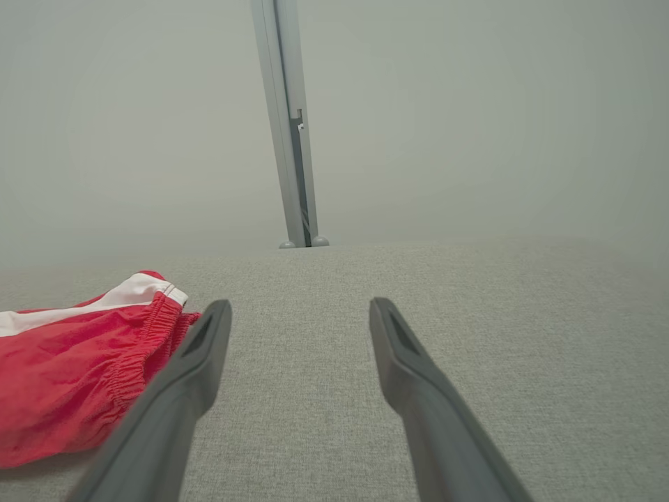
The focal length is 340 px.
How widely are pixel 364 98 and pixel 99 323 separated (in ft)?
1.896

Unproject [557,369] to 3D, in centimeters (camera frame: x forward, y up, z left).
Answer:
(24.9, -8.3, -15.5)

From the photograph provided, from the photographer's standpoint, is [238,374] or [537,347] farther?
[537,347]

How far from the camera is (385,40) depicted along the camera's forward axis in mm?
608

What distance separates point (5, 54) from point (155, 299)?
719 mm

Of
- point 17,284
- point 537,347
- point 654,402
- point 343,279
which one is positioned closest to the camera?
point 654,402

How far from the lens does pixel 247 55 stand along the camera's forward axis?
1.994ft

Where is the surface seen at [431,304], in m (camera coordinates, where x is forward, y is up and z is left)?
(0.322, -0.049, -0.088)

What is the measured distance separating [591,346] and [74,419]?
355 mm

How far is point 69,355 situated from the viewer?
0.620 feet

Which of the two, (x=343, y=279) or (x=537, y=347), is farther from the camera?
(x=343, y=279)

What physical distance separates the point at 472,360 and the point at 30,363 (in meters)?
0.306

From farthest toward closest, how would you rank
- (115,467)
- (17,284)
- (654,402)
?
(17,284) > (654,402) > (115,467)

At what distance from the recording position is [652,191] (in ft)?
2.329

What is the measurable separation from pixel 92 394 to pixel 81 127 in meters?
0.682

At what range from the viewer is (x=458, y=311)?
1.022ft

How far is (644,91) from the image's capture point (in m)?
0.632

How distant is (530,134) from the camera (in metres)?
0.671

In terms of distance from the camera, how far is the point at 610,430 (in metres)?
0.206

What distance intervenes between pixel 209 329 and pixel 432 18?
0.666 metres

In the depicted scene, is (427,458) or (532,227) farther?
(532,227)

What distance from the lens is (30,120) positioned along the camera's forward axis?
2.088 feet

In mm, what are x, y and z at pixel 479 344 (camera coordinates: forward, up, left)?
(273, -72, -111)
